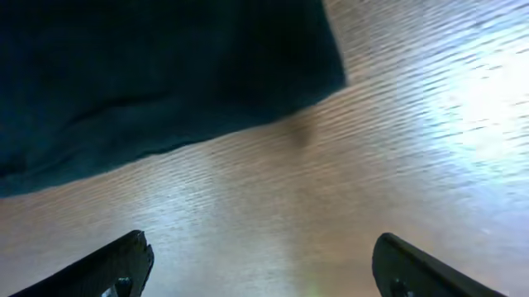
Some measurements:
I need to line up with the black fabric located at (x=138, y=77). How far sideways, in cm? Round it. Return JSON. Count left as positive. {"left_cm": 5}
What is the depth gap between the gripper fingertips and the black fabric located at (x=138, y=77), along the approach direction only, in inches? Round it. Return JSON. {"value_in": 2}
